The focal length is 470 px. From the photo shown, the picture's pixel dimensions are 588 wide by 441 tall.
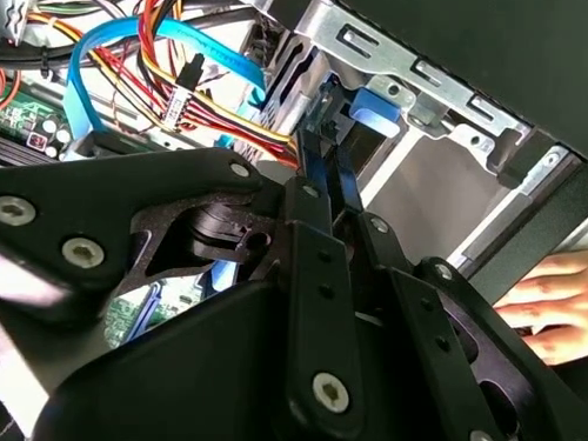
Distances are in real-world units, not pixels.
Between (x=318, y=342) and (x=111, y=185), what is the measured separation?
46mm

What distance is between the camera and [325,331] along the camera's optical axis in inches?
2.99

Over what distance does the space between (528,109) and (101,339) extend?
0.132 metres

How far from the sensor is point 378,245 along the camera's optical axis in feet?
0.384

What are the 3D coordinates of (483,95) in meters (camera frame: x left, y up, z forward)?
(-0.058, 0.038, 0.140)

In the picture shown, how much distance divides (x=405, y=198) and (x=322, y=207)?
161 millimetres

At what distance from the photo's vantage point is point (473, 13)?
0.123 meters

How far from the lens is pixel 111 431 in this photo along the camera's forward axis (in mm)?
56

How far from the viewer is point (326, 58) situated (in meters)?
0.165

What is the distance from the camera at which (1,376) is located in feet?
0.227

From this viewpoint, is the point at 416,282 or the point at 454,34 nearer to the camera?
the point at 416,282

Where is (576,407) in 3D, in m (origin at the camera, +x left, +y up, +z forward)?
(-0.056, -0.037, 0.093)

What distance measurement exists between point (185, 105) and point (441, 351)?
0.099 m

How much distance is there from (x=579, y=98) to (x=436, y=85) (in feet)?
0.142

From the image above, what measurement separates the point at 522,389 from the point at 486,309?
0.024 meters

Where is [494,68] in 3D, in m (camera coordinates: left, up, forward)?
(-0.058, 0.044, 0.132)

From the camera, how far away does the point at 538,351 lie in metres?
0.396

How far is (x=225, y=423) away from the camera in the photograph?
0.064 meters

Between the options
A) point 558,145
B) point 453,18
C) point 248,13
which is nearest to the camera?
point 453,18

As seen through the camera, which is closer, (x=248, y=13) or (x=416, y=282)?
(x=416, y=282)

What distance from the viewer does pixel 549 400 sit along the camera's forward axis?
0.091 metres

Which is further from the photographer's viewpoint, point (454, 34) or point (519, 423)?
point (454, 34)

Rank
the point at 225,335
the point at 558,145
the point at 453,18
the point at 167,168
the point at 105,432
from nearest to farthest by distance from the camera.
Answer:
the point at 105,432
the point at 225,335
the point at 167,168
the point at 453,18
the point at 558,145
